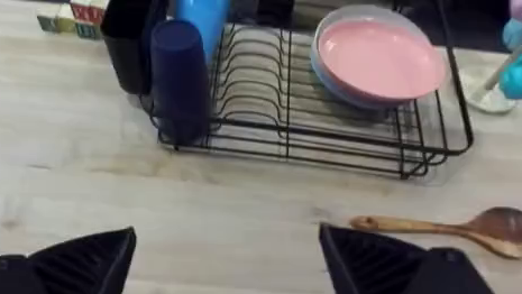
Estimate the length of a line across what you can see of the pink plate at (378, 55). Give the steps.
Physical size ≈ 17.4 cm
Edges: (319, 45), (444, 78)
Apparent size = √((444 - 319)² + (78 - 45)²) = 129 px
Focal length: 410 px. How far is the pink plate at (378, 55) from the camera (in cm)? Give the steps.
Distance from the camera = focal length · physical size / apparent size = 410 · 17.4 / 129 = 55.3 cm
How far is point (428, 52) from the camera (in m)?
0.587
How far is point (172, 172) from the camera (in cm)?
54.4
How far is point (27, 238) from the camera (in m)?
0.487
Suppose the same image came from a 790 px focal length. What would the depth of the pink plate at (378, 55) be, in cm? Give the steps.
Distance from the camera = focal length · physical size / apparent size = 790 · 17.4 / 129 = 106.6 cm
